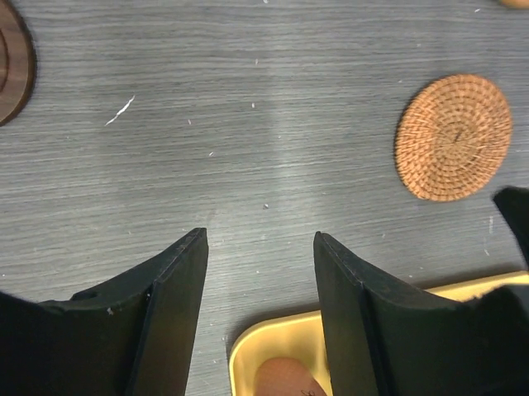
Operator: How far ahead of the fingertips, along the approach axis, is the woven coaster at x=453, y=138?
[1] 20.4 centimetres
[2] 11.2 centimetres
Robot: [2] 11.2 centimetres
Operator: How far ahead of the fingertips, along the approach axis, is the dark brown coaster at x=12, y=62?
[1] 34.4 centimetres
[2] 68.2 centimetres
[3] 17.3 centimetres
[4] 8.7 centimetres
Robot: [4] 8.7 centimetres
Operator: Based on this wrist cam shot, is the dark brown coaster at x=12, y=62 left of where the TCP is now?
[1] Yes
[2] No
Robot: [1] Yes
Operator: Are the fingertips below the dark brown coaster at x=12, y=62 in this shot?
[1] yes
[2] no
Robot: [1] yes
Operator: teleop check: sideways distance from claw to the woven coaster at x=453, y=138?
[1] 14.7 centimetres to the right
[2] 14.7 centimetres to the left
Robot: [1] 14.7 centimetres to the right
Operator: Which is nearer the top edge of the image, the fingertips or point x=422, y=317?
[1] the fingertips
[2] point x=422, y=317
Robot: [1] the fingertips
